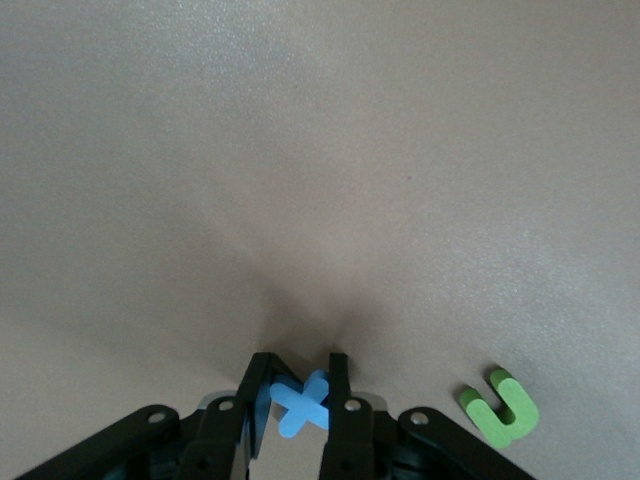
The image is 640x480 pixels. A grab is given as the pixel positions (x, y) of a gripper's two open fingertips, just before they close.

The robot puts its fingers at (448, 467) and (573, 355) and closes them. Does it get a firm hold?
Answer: Yes

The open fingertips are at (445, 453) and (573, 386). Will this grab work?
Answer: Yes

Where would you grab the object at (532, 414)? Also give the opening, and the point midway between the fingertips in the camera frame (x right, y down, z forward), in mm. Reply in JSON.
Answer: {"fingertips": [[451, 437], [549, 375]], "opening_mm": 46, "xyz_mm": [70, 65, 153]}

